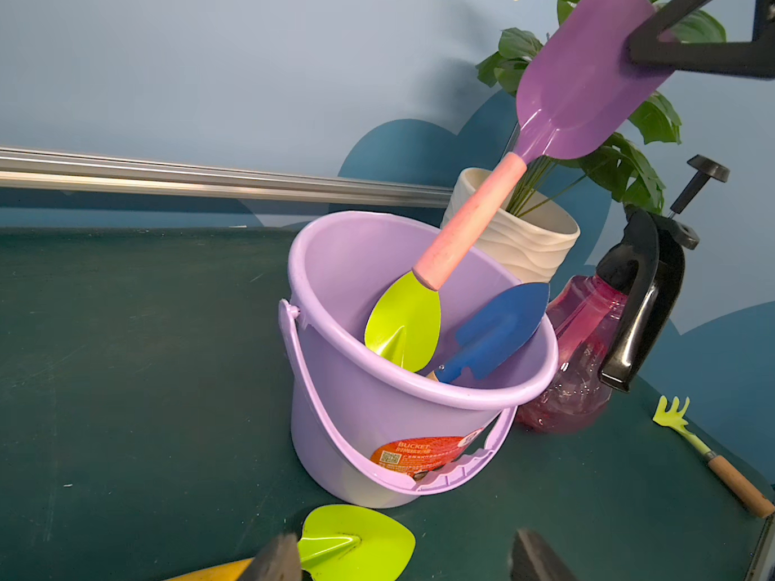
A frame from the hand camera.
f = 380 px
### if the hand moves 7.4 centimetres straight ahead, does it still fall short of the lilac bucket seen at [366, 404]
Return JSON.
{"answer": true}

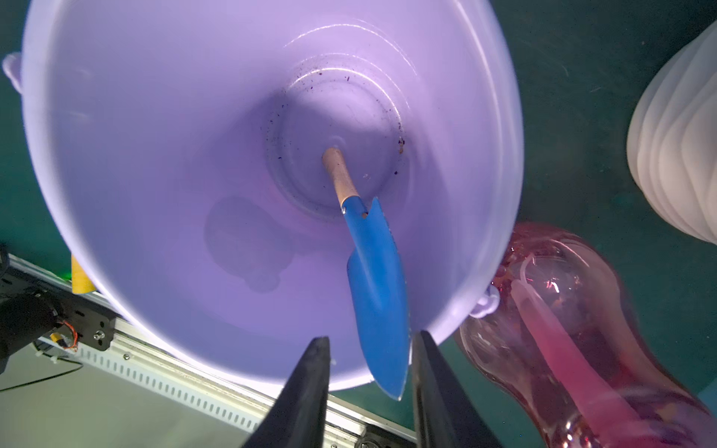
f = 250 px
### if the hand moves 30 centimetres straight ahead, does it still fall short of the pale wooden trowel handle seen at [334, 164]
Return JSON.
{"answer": false}

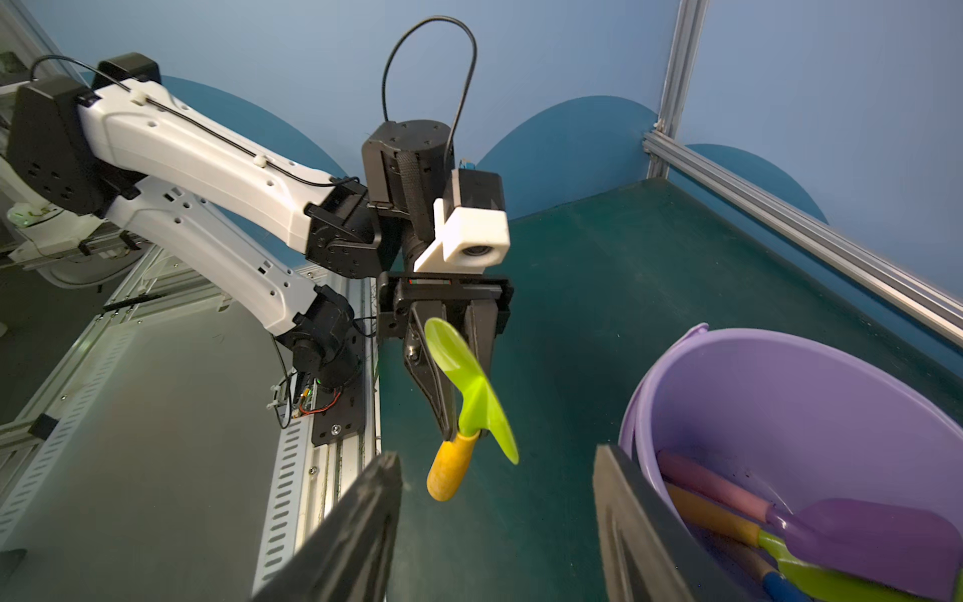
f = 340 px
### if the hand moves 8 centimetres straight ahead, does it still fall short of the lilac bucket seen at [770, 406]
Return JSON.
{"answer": true}

